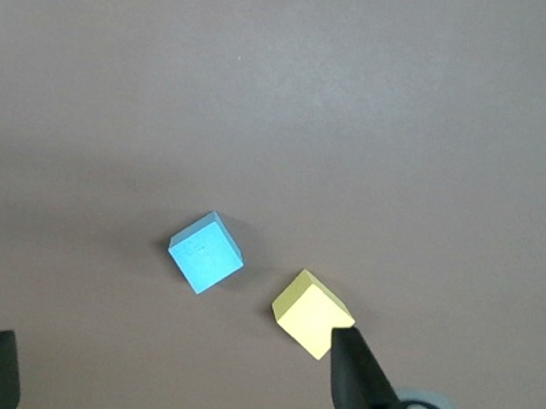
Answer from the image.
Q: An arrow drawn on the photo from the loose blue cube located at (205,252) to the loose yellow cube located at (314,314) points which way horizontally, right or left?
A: right
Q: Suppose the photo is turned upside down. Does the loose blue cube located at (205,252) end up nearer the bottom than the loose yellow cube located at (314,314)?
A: yes
